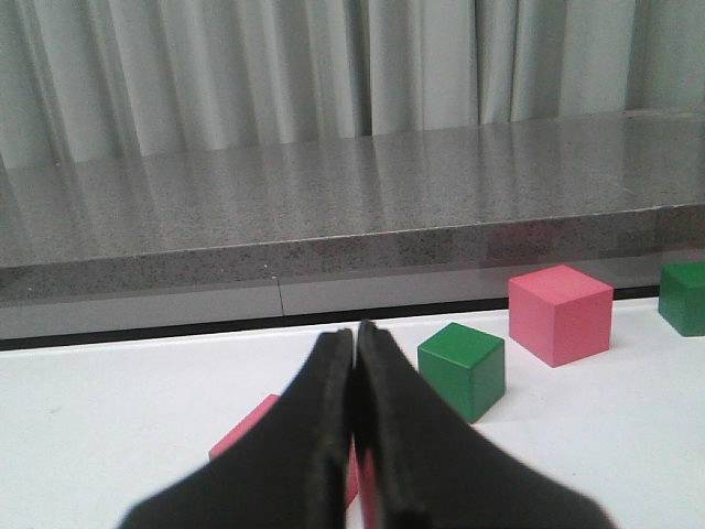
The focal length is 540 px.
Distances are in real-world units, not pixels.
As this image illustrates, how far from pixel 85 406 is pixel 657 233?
54.8 centimetres

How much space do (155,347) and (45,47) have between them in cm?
79.3

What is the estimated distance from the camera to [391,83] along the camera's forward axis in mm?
1103

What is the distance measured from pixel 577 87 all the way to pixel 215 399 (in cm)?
99.6

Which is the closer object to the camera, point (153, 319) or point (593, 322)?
point (593, 322)

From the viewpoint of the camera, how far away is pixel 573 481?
0.34 m

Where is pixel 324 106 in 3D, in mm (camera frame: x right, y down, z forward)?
(-61, -280, 1132)

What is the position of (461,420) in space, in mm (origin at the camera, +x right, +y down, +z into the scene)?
(16, 27, 80)

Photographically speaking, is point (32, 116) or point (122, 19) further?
point (32, 116)

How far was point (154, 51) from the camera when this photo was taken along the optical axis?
1.08 meters

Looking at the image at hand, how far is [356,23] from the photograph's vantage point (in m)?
1.07

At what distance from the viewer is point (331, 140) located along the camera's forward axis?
1097 millimetres

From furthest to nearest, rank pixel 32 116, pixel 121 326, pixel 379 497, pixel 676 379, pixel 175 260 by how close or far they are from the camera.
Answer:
pixel 32 116
pixel 121 326
pixel 175 260
pixel 676 379
pixel 379 497

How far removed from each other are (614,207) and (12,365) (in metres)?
0.62

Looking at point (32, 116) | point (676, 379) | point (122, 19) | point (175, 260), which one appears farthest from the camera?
point (32, 116)

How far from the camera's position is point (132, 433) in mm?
433

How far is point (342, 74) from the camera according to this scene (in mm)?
1085

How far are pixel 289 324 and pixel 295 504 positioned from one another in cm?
53.0

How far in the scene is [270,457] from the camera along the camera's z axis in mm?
70

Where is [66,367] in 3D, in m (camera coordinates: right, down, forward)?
(-0.282, 0.126, 0.537)

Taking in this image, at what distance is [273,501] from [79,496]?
1.280 ft

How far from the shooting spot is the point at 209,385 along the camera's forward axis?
1.592 feet

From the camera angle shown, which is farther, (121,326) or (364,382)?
(121,326)
